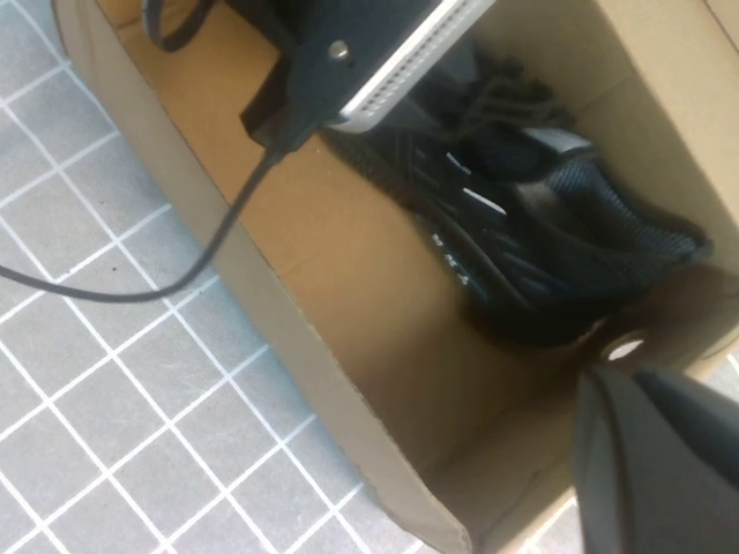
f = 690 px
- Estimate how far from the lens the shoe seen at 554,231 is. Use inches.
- Roughly 14.5 in.
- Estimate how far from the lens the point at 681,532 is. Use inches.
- Roughly 2.7 in.
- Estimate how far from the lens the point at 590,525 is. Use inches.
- Roughly 4.3 in.
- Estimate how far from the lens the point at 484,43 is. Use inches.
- Roughly 15.5 in.
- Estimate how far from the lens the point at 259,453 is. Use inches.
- Roughly 15.4 in.
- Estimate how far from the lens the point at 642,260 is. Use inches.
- Roughly 14.3 in.
